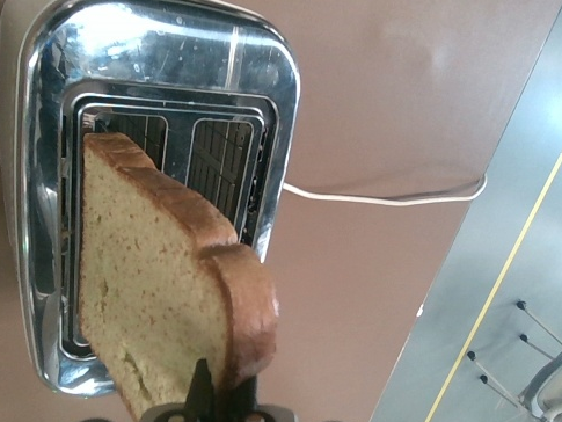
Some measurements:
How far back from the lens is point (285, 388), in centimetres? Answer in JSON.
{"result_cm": 72.5}
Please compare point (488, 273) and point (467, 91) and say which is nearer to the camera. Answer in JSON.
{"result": "point (467, 91)"}
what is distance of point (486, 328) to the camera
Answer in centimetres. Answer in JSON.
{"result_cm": 314.0}
